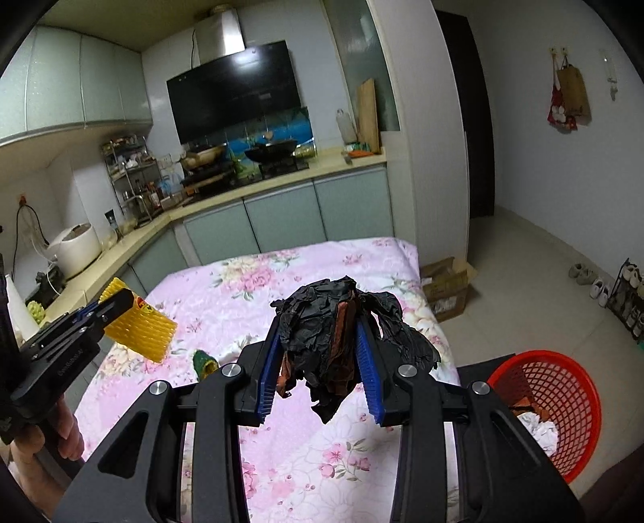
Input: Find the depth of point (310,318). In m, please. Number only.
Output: 0.106
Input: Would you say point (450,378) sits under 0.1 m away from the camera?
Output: no
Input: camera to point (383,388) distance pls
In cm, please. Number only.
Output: 6.9
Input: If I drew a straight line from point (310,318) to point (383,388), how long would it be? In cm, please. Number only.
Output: 4.6
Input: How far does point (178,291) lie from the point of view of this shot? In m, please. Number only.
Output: 0.538
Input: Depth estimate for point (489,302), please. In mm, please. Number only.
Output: 1128
